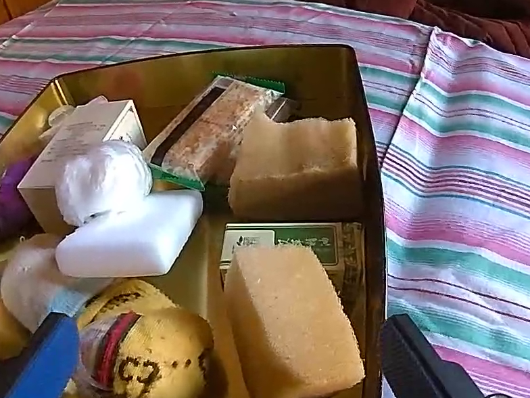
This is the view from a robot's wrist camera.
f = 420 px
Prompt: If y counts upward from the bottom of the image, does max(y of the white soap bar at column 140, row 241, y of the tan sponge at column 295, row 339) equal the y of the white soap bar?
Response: Yes

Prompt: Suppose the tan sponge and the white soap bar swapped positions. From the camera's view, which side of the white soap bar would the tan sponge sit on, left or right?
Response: Left

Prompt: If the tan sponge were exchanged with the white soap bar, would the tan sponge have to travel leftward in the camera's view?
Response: Yes

